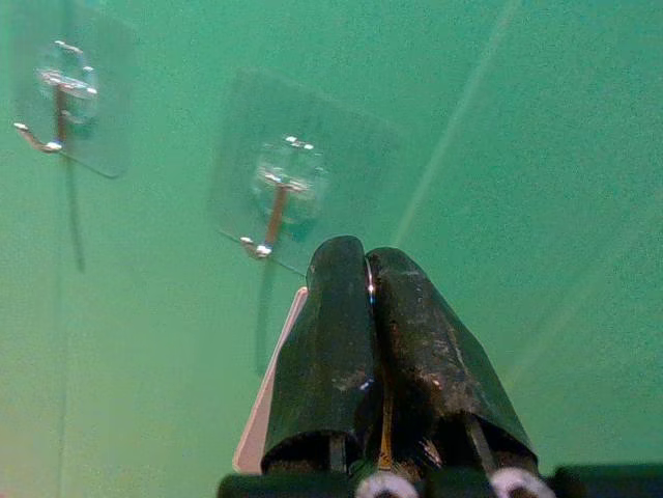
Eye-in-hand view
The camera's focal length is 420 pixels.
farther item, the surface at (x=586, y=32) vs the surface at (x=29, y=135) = surface at (x=29, y=135)
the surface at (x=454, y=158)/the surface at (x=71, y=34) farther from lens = surface at (x=71, y=34)
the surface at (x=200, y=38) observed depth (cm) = 13
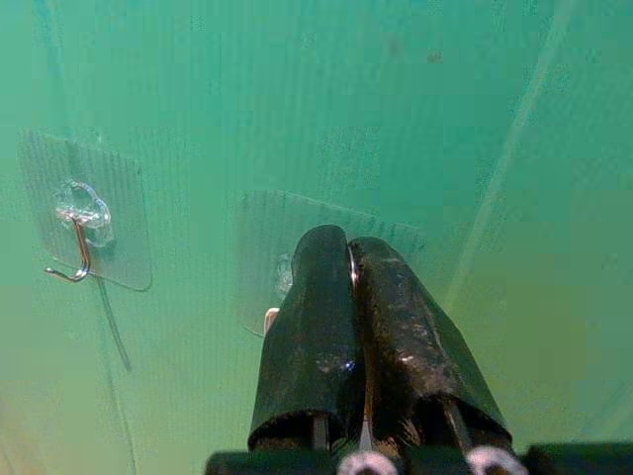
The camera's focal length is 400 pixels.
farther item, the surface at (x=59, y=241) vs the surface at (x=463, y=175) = surface at (x=59, y=241)
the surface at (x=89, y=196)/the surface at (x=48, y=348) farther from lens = surface at (x=48, y=348)
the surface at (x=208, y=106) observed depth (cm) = 12
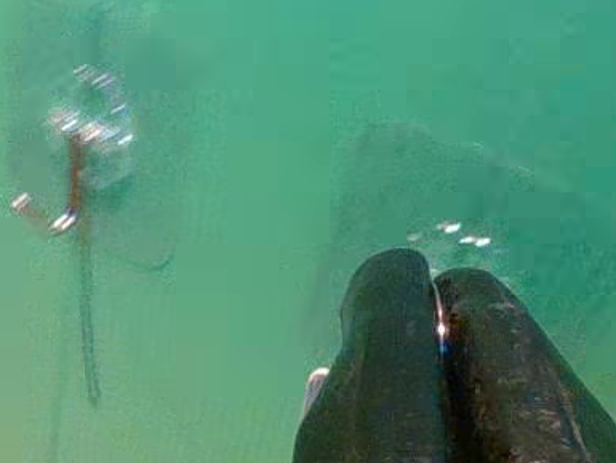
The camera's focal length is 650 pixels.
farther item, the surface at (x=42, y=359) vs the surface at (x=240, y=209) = surface at (x=42, y=359)
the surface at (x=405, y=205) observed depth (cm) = 13
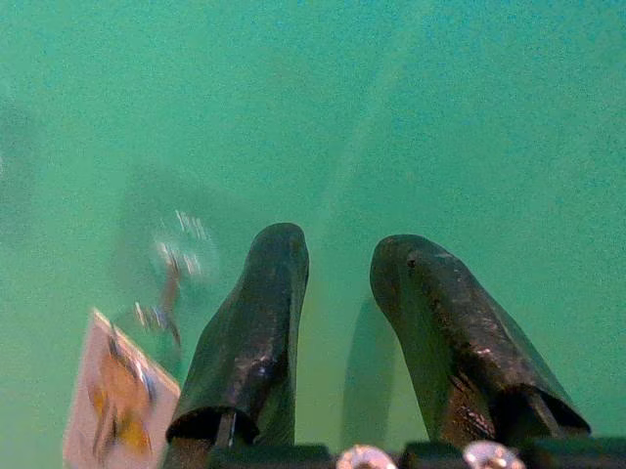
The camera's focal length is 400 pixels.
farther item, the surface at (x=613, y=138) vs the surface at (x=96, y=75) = surface at (x=96, y=75)
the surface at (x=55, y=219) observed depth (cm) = 16
